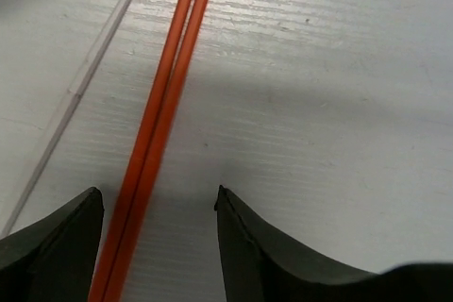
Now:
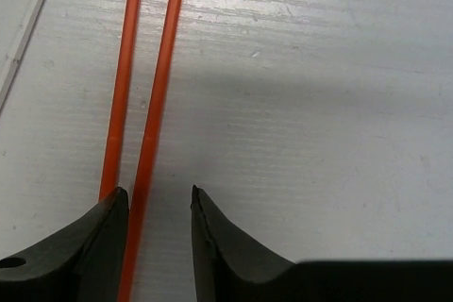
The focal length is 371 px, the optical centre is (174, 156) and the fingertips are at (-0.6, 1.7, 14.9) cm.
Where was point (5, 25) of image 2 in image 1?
[68, 58]
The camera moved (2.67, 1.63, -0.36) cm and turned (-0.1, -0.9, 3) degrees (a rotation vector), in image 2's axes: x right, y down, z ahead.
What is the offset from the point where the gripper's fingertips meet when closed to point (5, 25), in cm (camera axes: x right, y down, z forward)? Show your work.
Match in image 1: (68, 58)
Lens distortion: small
Corrected for the turn = (68, 58) rotated by (0.1, 0.9, -3) degrees = (69, 63)
Disparity in x = 69 - 5 = 64 px
Pixels from centre = 69 - 174 = -105 px
Depth = (focal length × move right - pixels from centre × move ahead) / disparity = (371 × 2.67 - (-105) × (-0.36)) / 64 = (990.57 - 37.8) / 64 = 952.77 / 64 = 14.9 cm
Right of the camera ≈ -6.9 cm
Down from the camera ≈ -5.4 cm
From the fingertips = (right, down, depth) - fingertips = (-6.9, -5.4, 14.9) - (-0.6, 1.7, 14.9) = (-6.3, -7.1, 0.0) cm
Between the fingers? no
